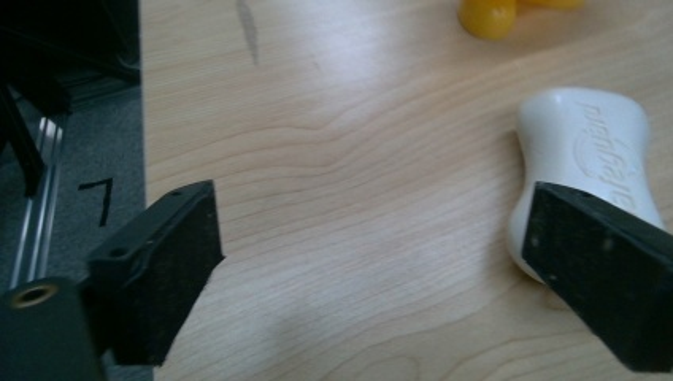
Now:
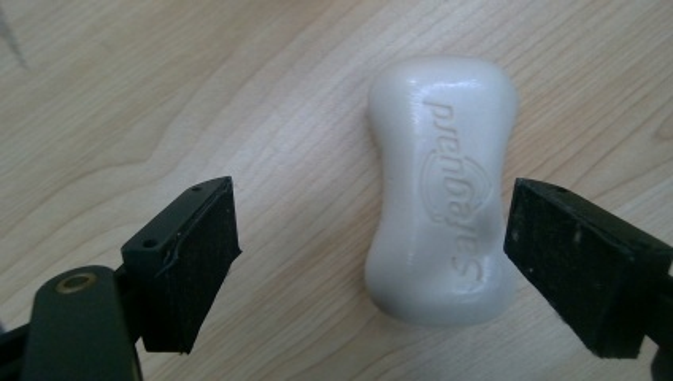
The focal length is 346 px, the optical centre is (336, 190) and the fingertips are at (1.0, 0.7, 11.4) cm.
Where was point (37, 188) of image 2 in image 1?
[227, 128]
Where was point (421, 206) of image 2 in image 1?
[575, 165]
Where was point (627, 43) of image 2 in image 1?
out of view
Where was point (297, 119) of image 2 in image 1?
[447, 129]
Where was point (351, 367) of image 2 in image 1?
[471, 344]
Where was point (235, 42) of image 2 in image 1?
[408, 78]
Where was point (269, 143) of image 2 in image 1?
[420, 139]
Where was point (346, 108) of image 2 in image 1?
[489, 130]
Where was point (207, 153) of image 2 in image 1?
[369, 134]
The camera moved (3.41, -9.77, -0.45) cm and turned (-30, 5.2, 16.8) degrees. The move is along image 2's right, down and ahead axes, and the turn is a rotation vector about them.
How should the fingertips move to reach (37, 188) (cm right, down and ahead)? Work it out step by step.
Same point in image 1: (227, 128)
Lens distortion: small
With the camera's turn undone = (227, 128) rotated by (30, -5.2, -16.8) degrees = (109, -50)
Shift in y = -50 − 188 = -238 px
Pixels from centre = -50 − 190 = -240 px
Depth = (focal length × move down − pixels from centre × move ahead) / shift = (346 × (-9.77) − (-240) × (-0.45)) / (-238) = (-3380.42 − 108) / (-238) = -3488.42 / (-238) = 14.7 cm
Right of the camera ≈ -12.9 cm
Down from the camera ≈ -0.1 cm
Offset = (right, down, depth) − fingertips = (-12.9, -0.1, 14.7) − (1.0, 0.7, 11.4) = (-13.9, -0.8, 3.3) cm
Between the fingers? no
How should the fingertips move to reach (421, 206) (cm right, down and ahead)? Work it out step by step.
Same point in image 1: (575, 165)
Lens distortion: small
With the camera's turn undone = (575, 165) rotated by (30, -5.2, -16.8) degrees = (536, -119)
Shift in y = -119 − 206 = -325 px
Pixels from centre = -119 − 190 = -309 px
Depth = (focal length × move down − pixels from centre × move ahead) / shift = (346 × (-9.77) − (-309) × (-0.45)) / (-325) = (-3380.42 − 139.05) / (-325) = -3519.47 / (-325) = 10.8 cm
Right of the camera = (x − centre x) × depth / focal length = (421 − 336) × 10.8 / 346 = 2.7 cm
Down from the camera = (y − centre y) × depth / focal length = (206 − 190) × 10.8 / 346 = 0.5 cm
Offset = (right, down, depth) − fingertips = (2.7, 0.5, 10.8) − (1.0, 0.7, 11.4) = (1.7, -0.2, -0.6) cm
Between the fingers? yes
